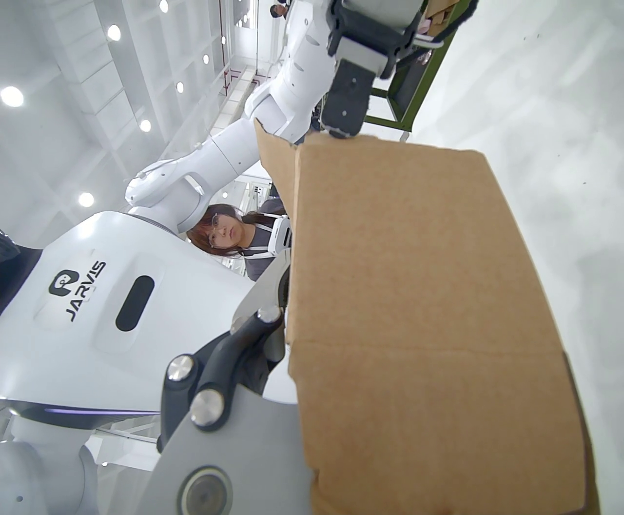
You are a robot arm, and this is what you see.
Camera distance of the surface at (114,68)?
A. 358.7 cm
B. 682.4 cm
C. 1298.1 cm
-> A
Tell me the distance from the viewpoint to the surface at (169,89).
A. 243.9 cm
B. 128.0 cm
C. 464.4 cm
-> C
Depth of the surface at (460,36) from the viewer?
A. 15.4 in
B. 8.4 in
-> A
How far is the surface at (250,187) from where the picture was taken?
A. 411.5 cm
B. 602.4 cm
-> B
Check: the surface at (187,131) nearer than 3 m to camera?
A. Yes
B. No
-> B
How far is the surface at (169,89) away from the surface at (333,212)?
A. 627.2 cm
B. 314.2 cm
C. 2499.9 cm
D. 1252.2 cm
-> A
